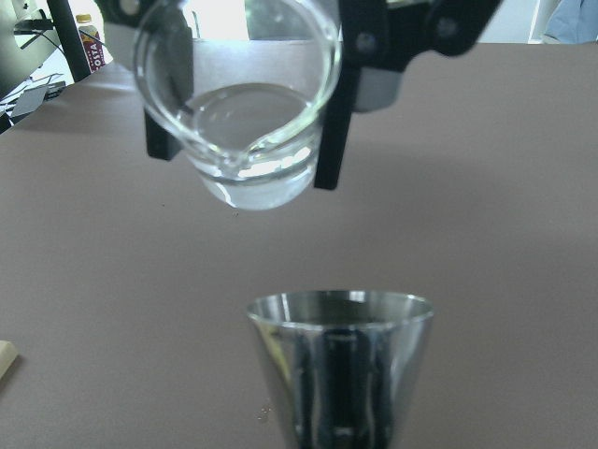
How far is the point at (122, 372) from me, looking through this camera? Use inches.
Answer:
Approximately 13.5 inches.
please estimate depth for the point at (505, 116)
Use inches.
Answer:
I'd say 28.6 inches.
How far from the camera would you say the point at (202, 122) is? Use inches.
Answer:
Roughly 4.9 inches.
